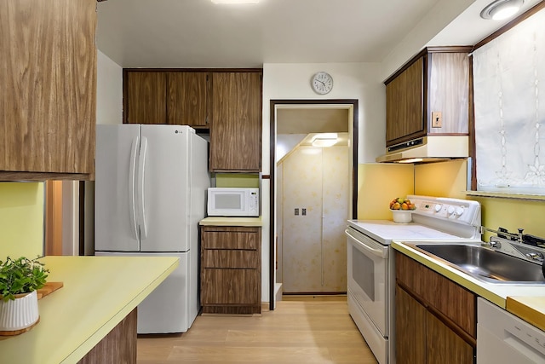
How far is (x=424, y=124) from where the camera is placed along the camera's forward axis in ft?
7.06

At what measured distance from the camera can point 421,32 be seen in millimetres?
2123

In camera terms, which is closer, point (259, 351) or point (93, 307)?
point (93, 307)

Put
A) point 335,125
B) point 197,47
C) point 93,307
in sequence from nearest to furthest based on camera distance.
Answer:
point 93,307, point 197,47, point 335,125

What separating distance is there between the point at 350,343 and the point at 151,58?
310 centimetres

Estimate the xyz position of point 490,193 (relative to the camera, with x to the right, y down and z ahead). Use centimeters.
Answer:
(136, 7, 182)

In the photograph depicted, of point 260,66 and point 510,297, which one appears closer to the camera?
point 510,297

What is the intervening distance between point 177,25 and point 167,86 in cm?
92

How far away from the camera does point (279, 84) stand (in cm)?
297

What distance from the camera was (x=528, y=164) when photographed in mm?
1621

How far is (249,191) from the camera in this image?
3.02 meters

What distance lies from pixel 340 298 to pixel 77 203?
3.74 meters

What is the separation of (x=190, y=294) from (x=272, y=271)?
83 cm

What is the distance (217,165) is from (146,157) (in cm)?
79

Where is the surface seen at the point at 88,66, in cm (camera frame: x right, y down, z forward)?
(-69, -43, 110)

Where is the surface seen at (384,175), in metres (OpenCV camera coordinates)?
(1.12, -0.07, 2.93)

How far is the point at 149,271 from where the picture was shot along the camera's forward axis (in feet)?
4.12

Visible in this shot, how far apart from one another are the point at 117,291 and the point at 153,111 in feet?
7.83

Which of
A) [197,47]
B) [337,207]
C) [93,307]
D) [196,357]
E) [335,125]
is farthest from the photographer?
[337,207]

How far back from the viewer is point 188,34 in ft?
7.79

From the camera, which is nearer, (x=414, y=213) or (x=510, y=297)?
(x=510, y=297)

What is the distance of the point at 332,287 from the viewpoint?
465 centimetres

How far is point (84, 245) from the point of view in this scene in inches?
99.3
